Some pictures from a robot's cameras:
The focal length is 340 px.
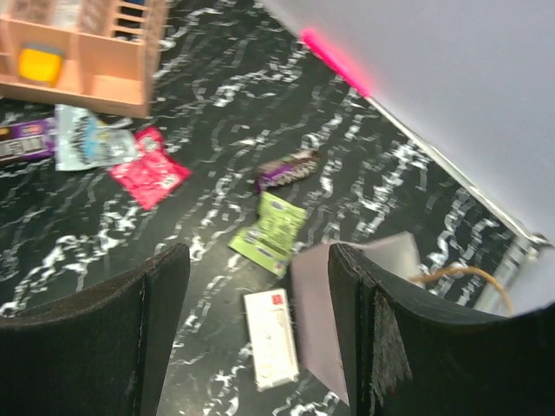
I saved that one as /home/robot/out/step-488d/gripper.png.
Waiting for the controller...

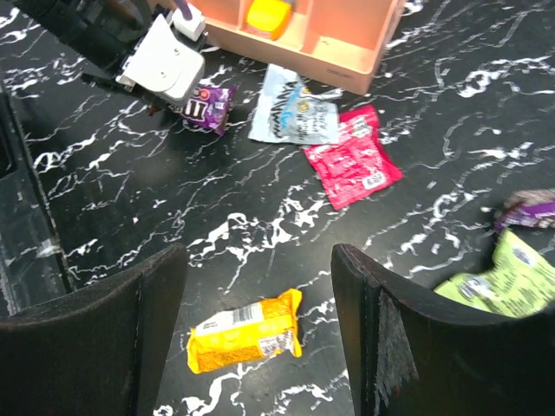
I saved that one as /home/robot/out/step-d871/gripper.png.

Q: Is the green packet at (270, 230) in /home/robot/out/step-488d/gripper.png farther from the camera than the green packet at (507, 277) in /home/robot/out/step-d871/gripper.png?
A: Yes
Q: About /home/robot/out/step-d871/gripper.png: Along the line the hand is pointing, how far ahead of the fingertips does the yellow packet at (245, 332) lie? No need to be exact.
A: Approx. 4 cm
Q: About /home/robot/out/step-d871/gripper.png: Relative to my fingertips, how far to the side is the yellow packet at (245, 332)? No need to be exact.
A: Left: 2 cm
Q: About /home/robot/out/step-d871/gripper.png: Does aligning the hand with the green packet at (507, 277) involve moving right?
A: Yes
